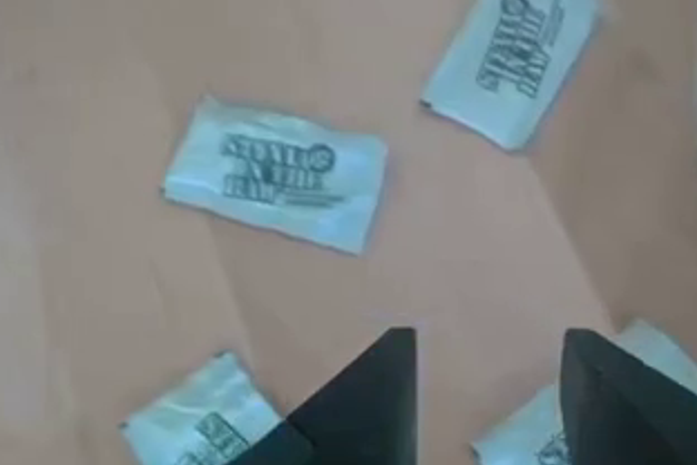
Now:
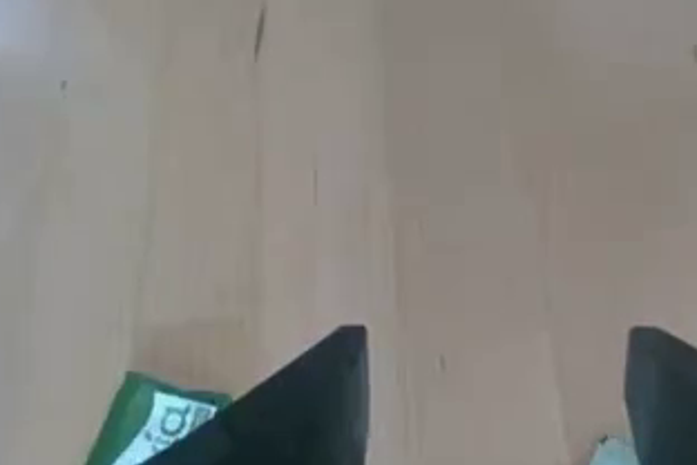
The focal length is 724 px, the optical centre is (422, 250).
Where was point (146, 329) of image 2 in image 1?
out of view
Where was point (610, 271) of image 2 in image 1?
out of view
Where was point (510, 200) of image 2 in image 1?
out of view
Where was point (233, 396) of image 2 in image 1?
out of view
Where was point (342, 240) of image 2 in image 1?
out of view
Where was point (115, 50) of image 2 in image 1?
out of view
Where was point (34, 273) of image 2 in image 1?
out of view
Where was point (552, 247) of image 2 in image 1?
out of view
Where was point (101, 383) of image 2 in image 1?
out of view
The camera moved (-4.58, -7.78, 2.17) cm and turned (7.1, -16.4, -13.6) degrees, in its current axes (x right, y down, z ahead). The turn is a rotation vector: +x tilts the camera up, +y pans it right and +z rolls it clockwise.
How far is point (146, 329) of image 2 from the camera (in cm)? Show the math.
Match in image 1: out of view, so can't triangulate
Estimated depth ~ 25.1 cm
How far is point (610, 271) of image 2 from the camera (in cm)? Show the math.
Match in image 1: out of view, so can't triangulate
Estimated depth ~ 22.8 cm
